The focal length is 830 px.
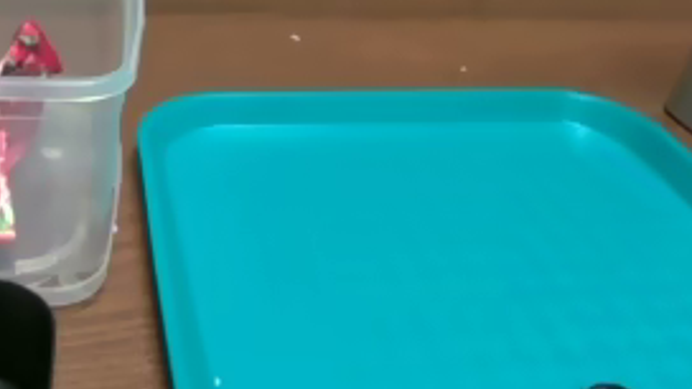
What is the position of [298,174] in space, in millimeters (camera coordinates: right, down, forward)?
(-26, -11, 440)

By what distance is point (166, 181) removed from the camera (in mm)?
409

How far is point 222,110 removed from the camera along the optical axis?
46.2cm

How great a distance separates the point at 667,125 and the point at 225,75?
0.915 feet

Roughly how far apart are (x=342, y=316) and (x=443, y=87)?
0.786 feet

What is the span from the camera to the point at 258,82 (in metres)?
0.522

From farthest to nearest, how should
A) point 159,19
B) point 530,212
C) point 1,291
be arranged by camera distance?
1. point 159,19
2. point 530,212
3. point 1,291

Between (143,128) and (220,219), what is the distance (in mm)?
69

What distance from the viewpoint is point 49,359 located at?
10.41 inches

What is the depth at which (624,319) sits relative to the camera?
0.392 m

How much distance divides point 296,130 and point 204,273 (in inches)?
5.33

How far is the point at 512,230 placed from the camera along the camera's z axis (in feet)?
1.422

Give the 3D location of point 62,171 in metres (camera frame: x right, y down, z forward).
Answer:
(-0.107, -0.008, 0.302)

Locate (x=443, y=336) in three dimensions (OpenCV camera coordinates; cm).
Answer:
(3.8, 5.8, 36.0)

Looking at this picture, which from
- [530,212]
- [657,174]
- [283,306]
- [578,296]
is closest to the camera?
[283,306]

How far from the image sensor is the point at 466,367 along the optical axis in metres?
0.349

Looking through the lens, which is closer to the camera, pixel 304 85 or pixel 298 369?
pixel 298 369

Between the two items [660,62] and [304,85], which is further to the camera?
[660,62]

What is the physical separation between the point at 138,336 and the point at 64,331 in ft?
0.097

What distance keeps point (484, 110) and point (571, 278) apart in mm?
141

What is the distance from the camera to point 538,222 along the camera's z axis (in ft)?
1.449

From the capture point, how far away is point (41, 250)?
332mm
